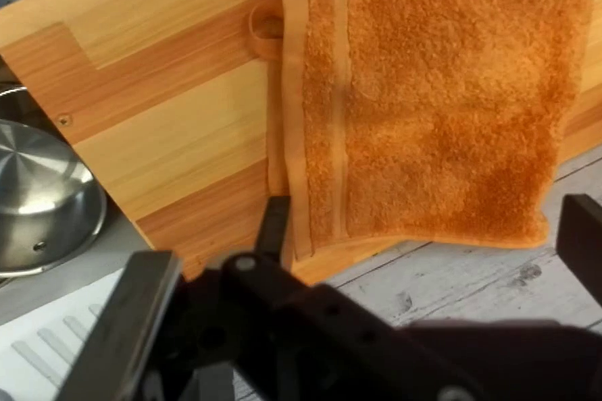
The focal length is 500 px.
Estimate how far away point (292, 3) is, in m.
0.26
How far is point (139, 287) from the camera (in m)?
0.10
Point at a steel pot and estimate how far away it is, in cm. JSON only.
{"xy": [10, 194], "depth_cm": 35.6}
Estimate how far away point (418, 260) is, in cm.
34.7
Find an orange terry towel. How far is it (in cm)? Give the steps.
Position in the image: (430, 47)
Endpoints: (282, 100), (578, 88)
Apparent span = √((578 − 282)² + (100 − 88)²) = 296 px
True span ≈ 18.1 cm
Depth = focal length × true span / apparent span = 500 × 18.1 / 296 = 30.6 cm
